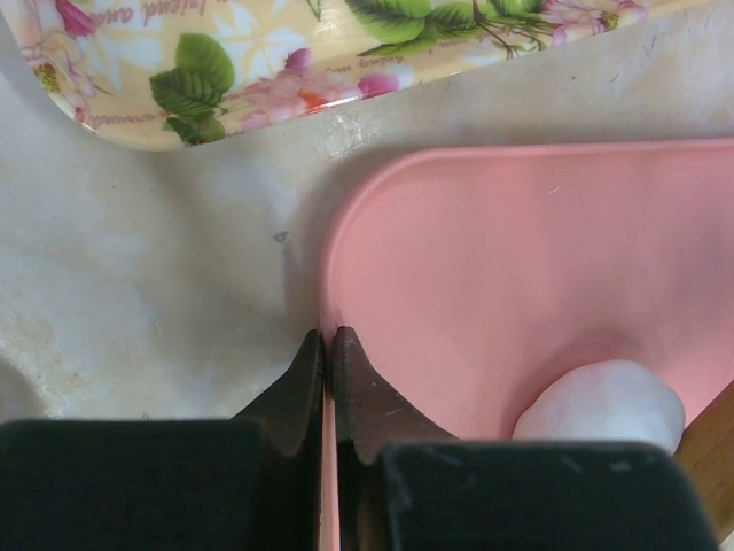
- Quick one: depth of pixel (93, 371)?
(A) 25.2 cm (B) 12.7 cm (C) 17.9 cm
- B
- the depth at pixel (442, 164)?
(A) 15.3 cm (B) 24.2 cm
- A
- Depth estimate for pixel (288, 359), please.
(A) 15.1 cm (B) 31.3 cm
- A
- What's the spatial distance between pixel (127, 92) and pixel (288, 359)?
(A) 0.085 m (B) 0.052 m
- A
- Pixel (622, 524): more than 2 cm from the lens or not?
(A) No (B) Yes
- B
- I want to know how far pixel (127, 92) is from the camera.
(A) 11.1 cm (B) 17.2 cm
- A
